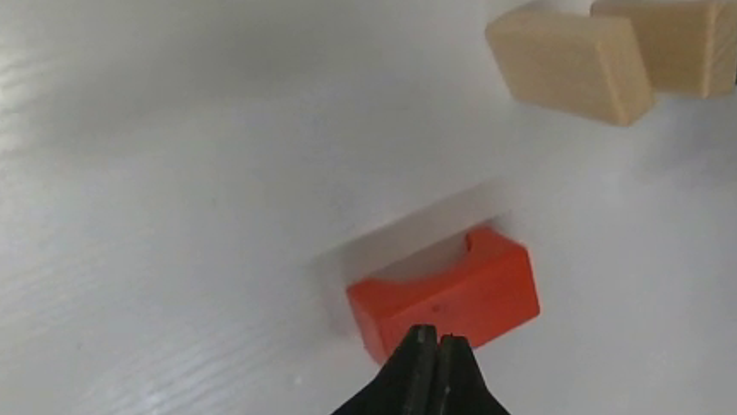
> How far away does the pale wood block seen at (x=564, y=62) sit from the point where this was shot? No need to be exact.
Approx. 21 cm.
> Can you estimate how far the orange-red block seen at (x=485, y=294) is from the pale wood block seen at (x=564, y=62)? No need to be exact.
Approx. 8 cm.
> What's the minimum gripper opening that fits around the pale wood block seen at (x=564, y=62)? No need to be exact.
Approx. 3 cm.
